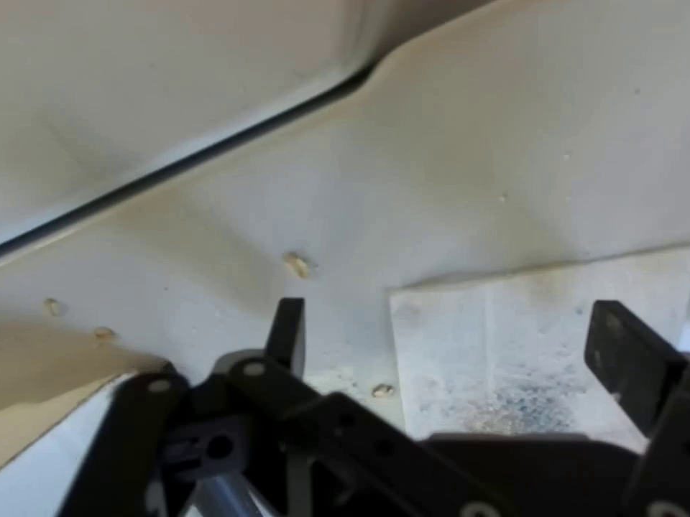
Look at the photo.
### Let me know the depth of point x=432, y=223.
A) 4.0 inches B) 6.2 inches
B

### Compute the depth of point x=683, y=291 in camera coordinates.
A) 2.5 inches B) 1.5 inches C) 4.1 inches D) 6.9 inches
D

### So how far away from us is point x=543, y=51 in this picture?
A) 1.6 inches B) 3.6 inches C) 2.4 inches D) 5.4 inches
D

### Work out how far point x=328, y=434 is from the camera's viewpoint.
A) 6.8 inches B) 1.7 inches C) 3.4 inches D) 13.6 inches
C

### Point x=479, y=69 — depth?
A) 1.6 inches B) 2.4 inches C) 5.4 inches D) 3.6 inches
C

